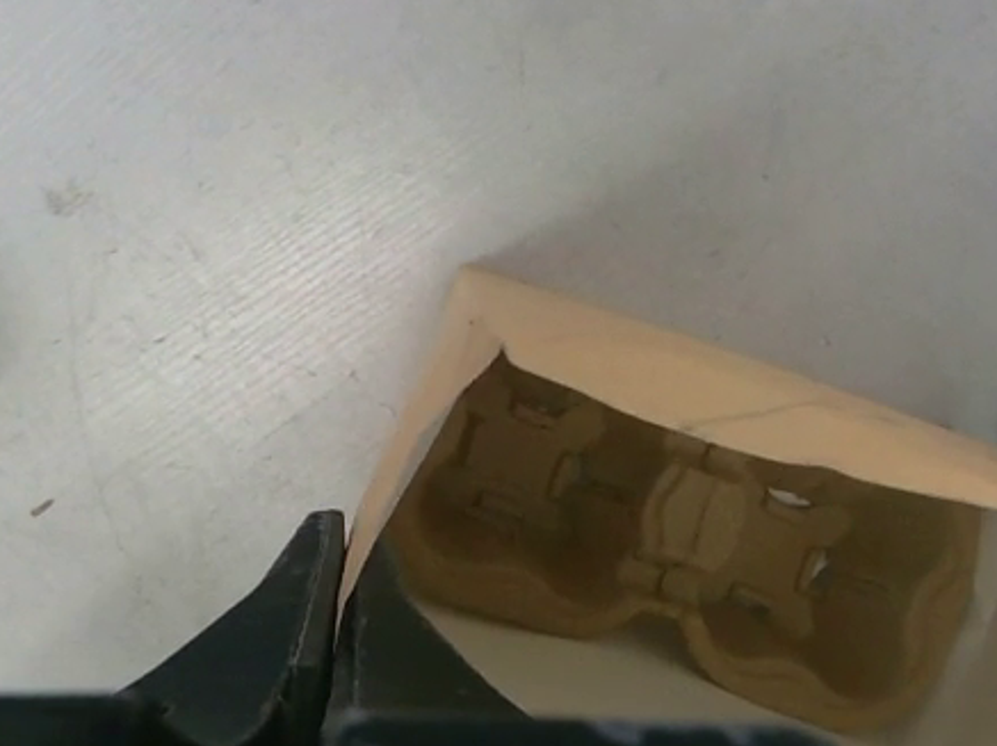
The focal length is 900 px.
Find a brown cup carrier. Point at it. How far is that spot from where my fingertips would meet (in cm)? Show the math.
Where the fingertips would meet: at (346, 538), depth: about 14.9 cm
Brown cup carrier: at (566, 516), depth: about 33.2 cm
Forward = object depth - fingertip depth = 33.2 - 14.9 = 18.3 cm
Right of the fingertips: about 7.5 cm
Down from the fingertips: about 1.3 cm
Total distance = sqrt(forward^2 + right^2 + down^2) = sqrt(18.3^2 + 7.5^2 + 1.3^2) = 19.8 cm
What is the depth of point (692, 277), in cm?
34.7
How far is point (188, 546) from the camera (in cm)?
38.4
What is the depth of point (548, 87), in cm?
33.6
